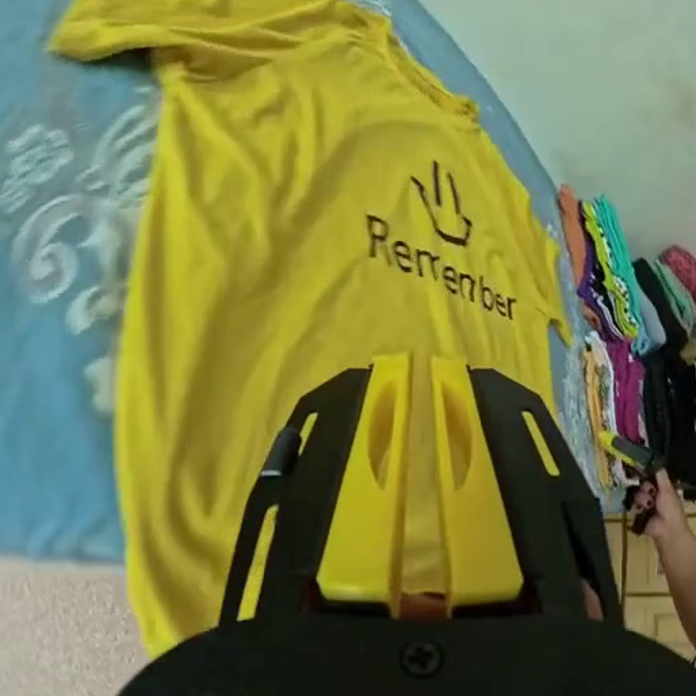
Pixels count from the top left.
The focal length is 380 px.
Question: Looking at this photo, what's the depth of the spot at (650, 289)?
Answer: 53.0 in

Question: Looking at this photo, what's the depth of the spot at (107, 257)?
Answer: 9.4 in

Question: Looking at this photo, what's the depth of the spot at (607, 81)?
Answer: 33.0 in

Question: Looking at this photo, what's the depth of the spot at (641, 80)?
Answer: 30.8 in

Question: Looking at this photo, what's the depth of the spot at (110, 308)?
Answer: 9.1 in

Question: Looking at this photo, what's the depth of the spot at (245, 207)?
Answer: 12.3 in

